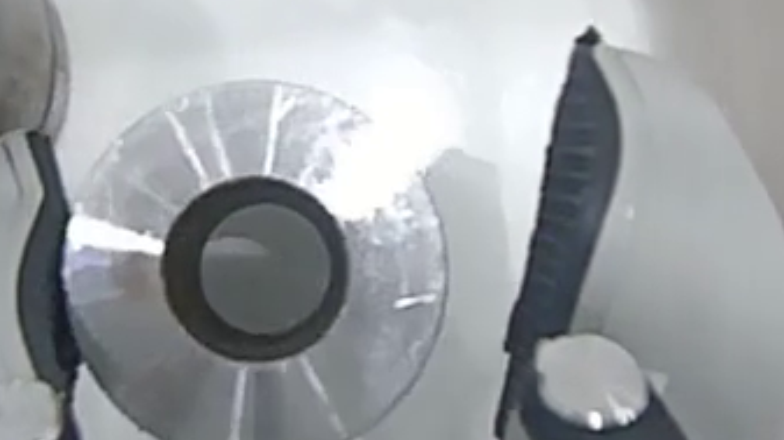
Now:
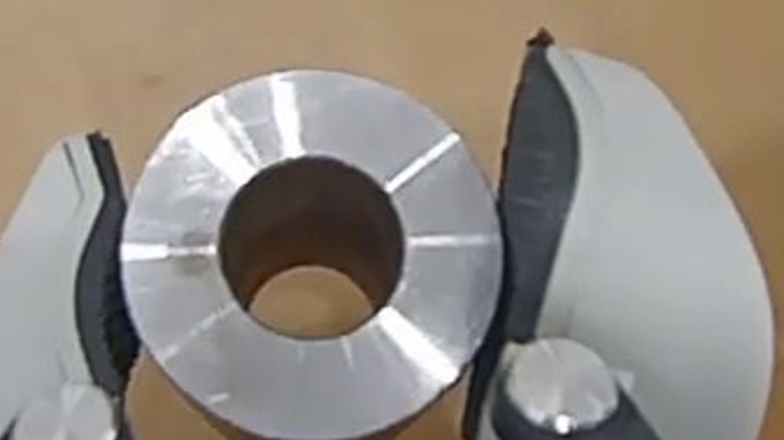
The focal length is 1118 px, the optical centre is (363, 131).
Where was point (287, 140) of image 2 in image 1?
moved
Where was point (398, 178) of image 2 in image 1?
moved
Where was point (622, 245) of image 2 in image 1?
moved
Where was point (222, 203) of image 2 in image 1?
moved
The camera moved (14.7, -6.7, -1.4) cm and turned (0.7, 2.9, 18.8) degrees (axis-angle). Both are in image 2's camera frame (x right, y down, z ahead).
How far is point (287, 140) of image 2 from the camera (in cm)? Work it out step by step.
Same point in image 1: it moved, so can't triangulate
Depth ~ 11.4 cm
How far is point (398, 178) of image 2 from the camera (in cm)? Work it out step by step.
Same point in image 1: it moved, so can't triangulate
Depth ~ 11.4 cm
